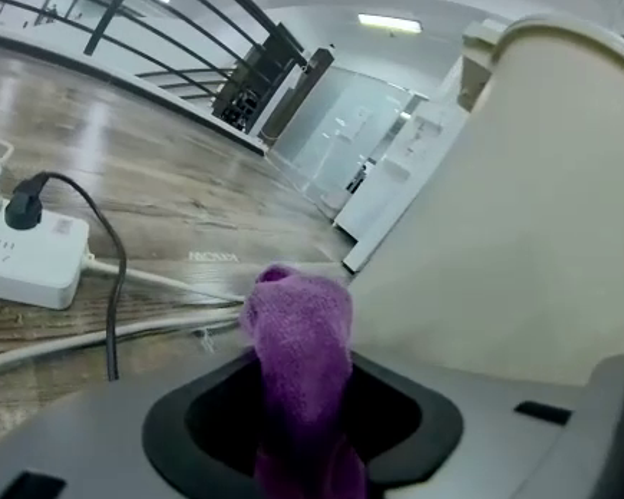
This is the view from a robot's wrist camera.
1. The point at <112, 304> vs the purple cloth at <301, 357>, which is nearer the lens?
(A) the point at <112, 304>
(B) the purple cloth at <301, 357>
B
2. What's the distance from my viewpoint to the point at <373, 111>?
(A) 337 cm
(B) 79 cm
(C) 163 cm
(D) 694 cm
A
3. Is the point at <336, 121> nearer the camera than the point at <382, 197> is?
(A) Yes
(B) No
B
